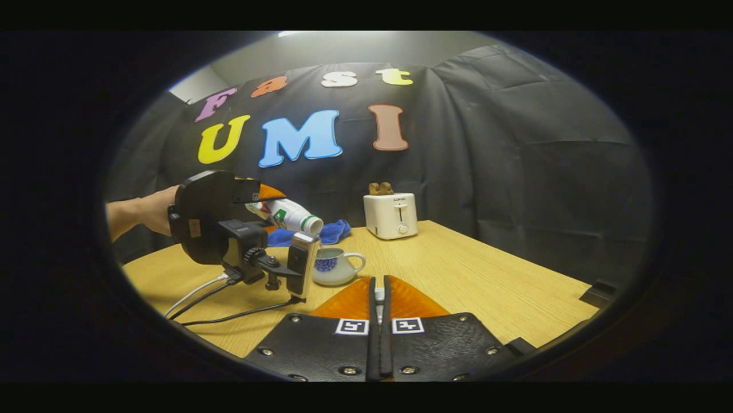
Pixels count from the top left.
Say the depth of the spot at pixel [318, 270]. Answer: Around 28.6 cm.
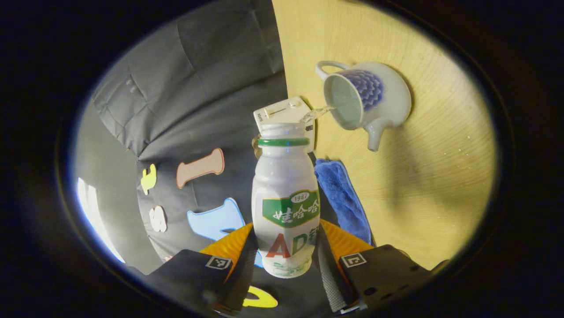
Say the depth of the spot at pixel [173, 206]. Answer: Around 55.5 cm.
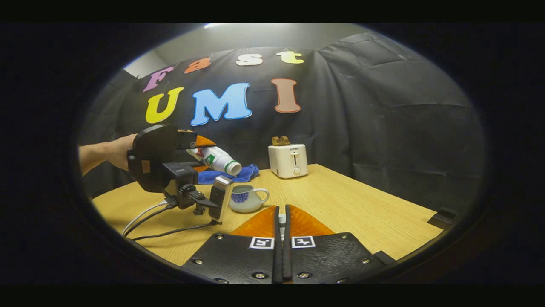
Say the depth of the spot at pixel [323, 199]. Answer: Around 31.6 cm.
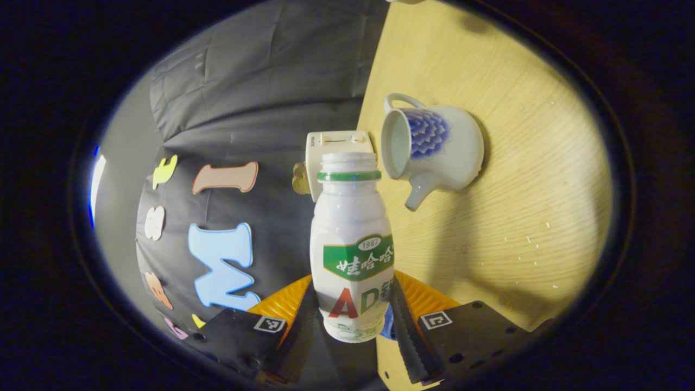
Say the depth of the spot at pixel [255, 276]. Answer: Around 41.0 cm.
